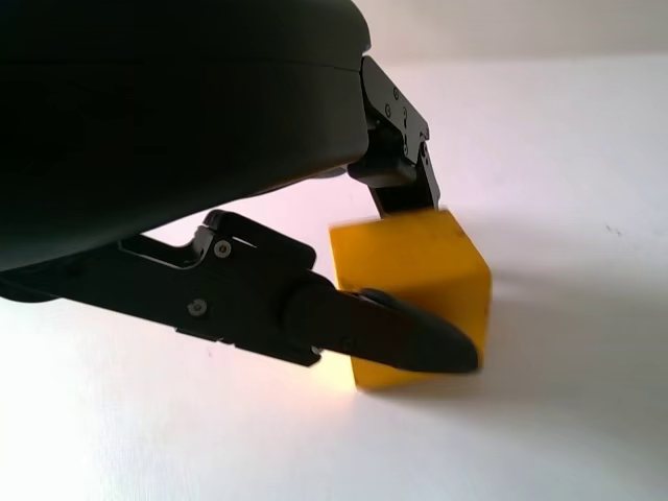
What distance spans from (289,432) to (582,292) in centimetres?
15.2

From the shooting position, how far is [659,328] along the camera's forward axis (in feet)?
0.572

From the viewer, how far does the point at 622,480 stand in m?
0.133

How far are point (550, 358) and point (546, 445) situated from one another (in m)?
0.039

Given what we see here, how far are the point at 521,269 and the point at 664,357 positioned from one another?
0.230ft

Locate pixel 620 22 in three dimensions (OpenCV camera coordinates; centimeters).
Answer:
(27.3, -21.3, 38.5)

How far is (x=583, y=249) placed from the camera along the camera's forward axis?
0.728 ft

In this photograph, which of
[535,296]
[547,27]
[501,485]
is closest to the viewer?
[501,485]

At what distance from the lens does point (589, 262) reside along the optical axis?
0.214 metres

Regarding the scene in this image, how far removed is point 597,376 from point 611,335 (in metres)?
0.024

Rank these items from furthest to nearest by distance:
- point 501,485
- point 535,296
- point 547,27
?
point 547,27 > point 535,296 > point 501,485

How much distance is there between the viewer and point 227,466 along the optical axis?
15.2 centimetres

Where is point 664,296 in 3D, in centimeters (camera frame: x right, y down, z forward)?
(15.3, 2.3, 18.8)

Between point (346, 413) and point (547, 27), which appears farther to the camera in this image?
point (547, 27)

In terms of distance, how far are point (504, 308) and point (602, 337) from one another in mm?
41

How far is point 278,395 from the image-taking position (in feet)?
0.568

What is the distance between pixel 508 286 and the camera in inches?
8.17

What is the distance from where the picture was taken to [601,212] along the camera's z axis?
242 millimetres

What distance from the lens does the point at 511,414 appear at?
15.5cm

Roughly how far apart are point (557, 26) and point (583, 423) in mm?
405

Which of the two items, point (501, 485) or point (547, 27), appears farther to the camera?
point (547, 27)

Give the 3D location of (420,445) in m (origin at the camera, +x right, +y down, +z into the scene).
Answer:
(0.032, 0.073, 0.150)
